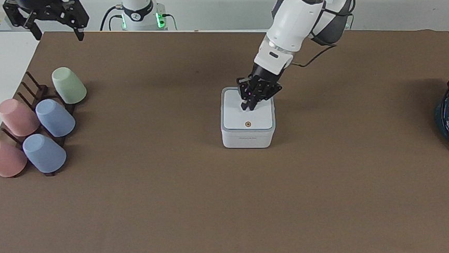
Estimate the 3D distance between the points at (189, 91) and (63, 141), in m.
0.403
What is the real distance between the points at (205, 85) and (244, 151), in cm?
27.7
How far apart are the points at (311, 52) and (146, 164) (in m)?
0.695
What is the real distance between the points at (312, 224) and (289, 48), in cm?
46.2
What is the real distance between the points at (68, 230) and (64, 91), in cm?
39.9
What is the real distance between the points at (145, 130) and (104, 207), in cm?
24.4
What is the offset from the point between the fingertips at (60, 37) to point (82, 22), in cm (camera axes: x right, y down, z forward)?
7.3, -2.2, -4.9
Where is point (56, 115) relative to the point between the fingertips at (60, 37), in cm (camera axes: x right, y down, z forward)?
-10.7, 18.8, 17.3
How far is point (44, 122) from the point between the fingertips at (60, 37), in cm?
30.3
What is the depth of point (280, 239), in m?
0.807
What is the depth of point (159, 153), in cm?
94.1
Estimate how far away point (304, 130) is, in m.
0.991
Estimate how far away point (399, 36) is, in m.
1.241
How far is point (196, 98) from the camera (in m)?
1.055
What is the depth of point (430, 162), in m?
0.942
